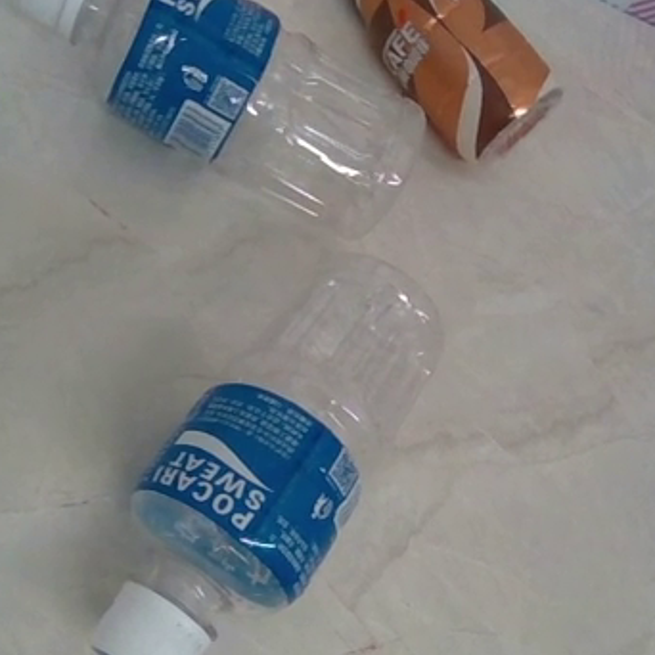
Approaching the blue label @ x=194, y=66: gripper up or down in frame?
Up

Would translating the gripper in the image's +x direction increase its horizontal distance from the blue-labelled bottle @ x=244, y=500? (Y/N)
Y

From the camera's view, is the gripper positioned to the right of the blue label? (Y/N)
Y

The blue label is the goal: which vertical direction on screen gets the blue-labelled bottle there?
Up

